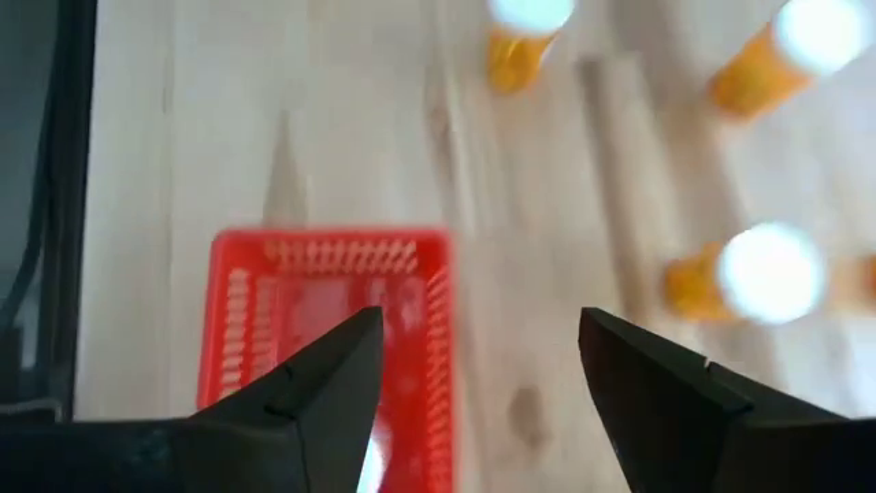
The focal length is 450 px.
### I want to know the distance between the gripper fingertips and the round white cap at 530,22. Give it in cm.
18.3 cm

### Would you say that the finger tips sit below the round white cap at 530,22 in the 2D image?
yes

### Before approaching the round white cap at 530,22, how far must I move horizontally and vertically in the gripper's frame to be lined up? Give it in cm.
right: 3.3 cm, up: 8.4 cm

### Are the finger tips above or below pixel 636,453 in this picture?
above

